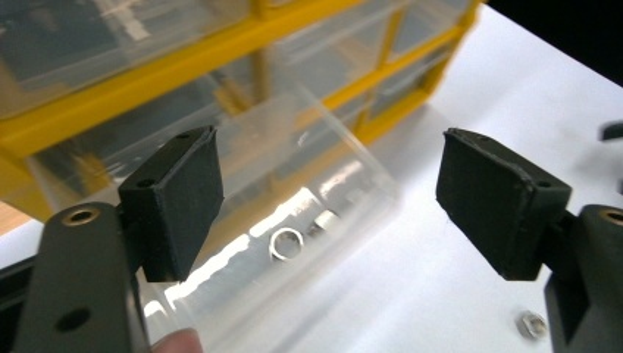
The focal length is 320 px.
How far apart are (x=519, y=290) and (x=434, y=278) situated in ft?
0.29

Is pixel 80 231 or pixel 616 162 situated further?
pixel 616 162

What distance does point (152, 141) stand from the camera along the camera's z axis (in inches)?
9.67

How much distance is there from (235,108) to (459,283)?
0.27 meters

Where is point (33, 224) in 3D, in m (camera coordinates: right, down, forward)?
(-0.274, 0.047, 0.311)

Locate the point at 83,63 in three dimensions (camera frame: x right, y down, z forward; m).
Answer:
(-0.089, -0.044, 0.124)

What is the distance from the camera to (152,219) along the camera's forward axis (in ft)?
0.25

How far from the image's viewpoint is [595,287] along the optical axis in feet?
0.19

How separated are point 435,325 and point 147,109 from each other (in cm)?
30.9

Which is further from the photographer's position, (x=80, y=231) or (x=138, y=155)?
(x=138, y=155)

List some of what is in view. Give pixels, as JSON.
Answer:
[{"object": "clear drawer", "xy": [309, 184]}, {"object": "metal ring", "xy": [285, 243]}, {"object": "small nut", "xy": [323, 221]}]

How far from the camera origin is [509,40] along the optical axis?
0.53 meters

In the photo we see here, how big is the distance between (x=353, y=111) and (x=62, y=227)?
25.4 cm

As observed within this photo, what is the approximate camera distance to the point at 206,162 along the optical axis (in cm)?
10.0

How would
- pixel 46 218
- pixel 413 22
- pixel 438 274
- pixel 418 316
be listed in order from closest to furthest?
pixel 46 218
pixel 413 22
pixel 418 316
pixel 438 274

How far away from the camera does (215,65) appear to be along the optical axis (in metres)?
0.15

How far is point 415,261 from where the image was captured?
326 mm

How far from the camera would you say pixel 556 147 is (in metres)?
0.42
